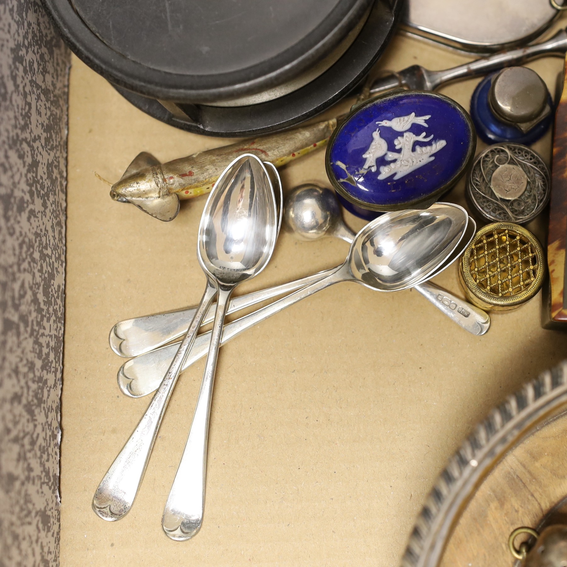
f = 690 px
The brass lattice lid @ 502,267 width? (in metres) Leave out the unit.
0.028
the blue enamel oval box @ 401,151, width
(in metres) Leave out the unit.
0.046
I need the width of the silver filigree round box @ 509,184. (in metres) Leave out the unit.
0.026
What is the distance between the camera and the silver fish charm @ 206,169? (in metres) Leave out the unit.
0.217
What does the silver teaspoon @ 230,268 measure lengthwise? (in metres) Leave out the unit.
0.124
